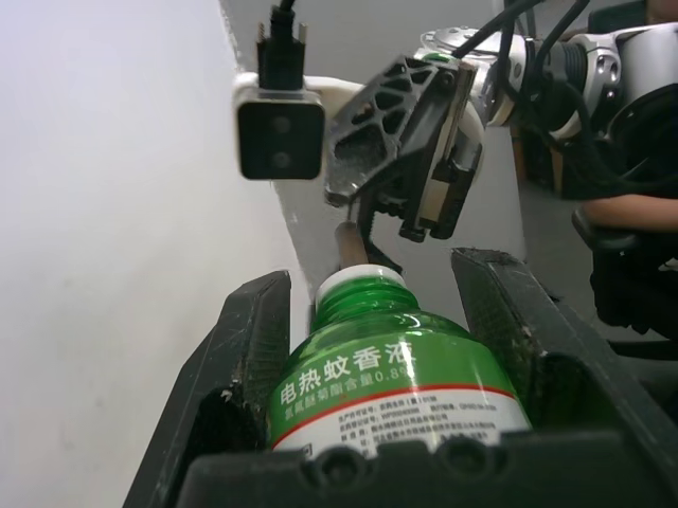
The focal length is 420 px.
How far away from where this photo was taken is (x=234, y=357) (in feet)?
0.227

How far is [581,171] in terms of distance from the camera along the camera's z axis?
0.258 m

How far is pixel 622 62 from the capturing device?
241mm

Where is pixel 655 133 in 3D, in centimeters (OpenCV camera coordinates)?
(18.5, -7.1, 24.0)

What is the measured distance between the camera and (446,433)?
0.195 ft

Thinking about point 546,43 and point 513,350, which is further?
point 546,43

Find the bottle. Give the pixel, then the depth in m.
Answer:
(392, 370), 0.065 m

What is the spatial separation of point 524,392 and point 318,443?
0.034 m

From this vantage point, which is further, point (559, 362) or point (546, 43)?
point (546, 43)

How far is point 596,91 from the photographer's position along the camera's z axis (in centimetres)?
24.0

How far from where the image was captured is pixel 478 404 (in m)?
0.063

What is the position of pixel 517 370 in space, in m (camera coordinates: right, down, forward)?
(0.030, 0.020, 0.070)

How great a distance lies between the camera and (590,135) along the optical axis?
0.815ft

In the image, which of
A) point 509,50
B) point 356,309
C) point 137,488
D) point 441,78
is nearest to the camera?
point 137,488

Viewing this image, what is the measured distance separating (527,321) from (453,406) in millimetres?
19

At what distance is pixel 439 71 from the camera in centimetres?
14.9

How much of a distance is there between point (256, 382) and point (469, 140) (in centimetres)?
14.7
